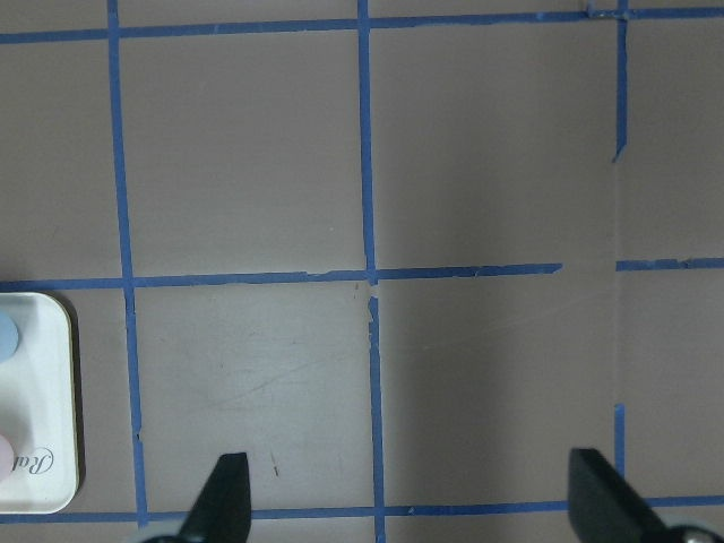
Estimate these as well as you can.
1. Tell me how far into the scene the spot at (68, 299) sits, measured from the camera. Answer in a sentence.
The spot at (68, 299) lies at roughly 52.0 centimetres from the camera.
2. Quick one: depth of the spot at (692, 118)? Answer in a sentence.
The spot at (692, 118) has a depth from the camera of 49.6 centimetres.
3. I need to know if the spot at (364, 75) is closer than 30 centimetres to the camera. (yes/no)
no
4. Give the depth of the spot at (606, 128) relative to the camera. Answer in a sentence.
The estimated depth of the spot at (606, 128) from the camera is 49.9 centimetres.
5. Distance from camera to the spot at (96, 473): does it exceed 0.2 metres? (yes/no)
yes
